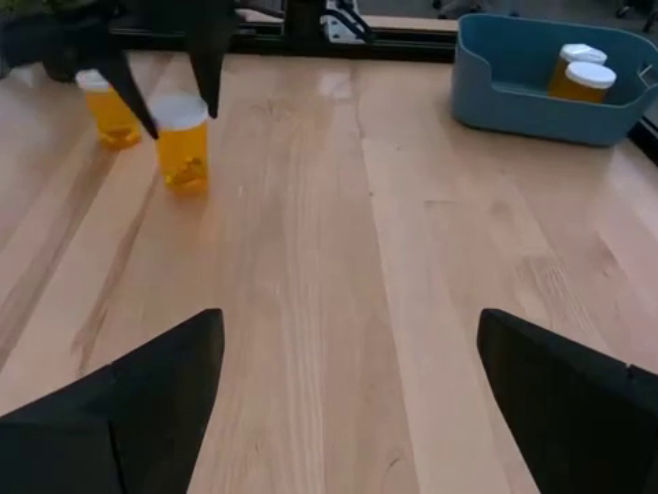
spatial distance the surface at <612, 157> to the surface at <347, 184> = 28.5 cm
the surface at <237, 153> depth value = 42.3 cm
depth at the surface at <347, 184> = 40.0 cm
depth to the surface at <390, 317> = 29.8 cm
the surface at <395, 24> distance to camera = 66.5 cm
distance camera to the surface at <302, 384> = 25.7 cm
